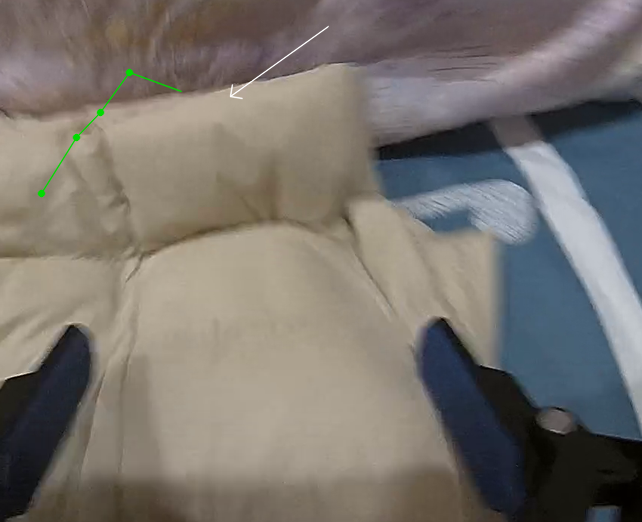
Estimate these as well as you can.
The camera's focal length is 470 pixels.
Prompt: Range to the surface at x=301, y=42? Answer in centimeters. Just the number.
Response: 17.2

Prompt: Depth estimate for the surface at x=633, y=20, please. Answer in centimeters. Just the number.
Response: 17.2

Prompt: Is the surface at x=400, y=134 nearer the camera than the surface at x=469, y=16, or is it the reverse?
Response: surface at x=469, y=16

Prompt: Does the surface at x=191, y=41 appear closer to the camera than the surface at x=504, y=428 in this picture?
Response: no

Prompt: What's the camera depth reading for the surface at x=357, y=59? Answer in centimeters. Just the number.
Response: 17.8

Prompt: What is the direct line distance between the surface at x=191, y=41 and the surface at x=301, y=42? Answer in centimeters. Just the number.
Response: 4.5

